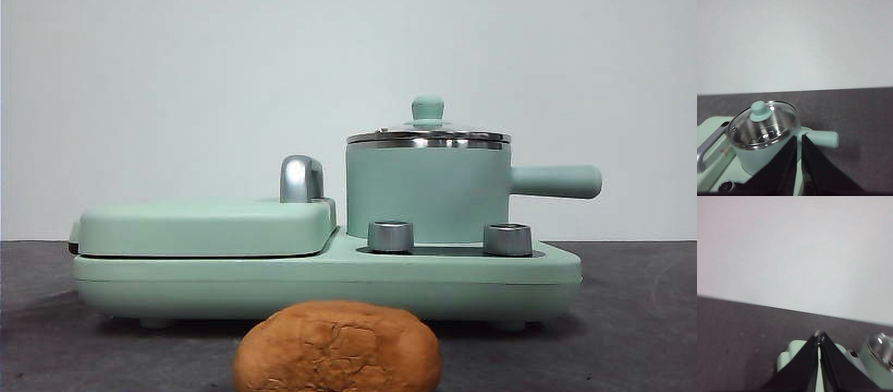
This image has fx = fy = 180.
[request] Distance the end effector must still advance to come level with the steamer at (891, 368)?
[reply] About 8.8 inches.
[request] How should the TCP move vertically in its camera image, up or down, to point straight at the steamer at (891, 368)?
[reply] Down.
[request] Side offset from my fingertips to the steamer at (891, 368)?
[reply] 6.3 inches right.
